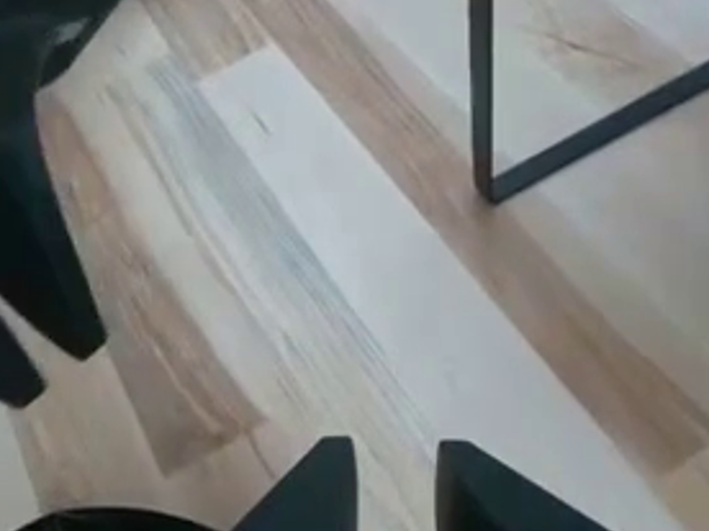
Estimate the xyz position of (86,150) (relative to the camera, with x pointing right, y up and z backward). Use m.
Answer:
(-0.124, 0.053, -0.386)

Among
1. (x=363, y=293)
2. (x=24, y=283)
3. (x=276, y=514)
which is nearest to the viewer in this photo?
(x=276, y=514)

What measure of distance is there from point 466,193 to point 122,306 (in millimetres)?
142

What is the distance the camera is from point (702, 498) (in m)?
0.247

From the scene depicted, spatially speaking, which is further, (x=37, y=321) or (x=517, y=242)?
(x=517, y=242)

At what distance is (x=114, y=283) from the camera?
13.18 inches

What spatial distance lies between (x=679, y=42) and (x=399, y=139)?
12.4 cm

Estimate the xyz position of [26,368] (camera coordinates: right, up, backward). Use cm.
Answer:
(-7.0, -2.2, -17.6)

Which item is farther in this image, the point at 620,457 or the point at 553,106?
the point at 553,106

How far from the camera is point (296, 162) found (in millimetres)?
358

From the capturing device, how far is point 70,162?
0.382 metres

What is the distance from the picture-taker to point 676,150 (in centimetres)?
32.9

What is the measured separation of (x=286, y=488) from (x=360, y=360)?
0.207m

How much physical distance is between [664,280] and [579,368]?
0.150ft

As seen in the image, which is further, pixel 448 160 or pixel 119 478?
pixel 448 160

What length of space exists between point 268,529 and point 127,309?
10.31 inches

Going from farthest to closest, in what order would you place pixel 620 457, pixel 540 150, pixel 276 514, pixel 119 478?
pixel 540 150, pixel 119 478, pixel 620 457, pixel 276 514

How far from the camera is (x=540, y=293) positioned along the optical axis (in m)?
0.299

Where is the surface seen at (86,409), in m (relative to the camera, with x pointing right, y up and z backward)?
(-0.098, -0.053, -0.300)

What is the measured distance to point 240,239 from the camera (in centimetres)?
33.7

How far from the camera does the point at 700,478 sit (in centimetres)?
25.1

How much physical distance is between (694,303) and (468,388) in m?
0.082

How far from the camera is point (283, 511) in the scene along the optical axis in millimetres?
81
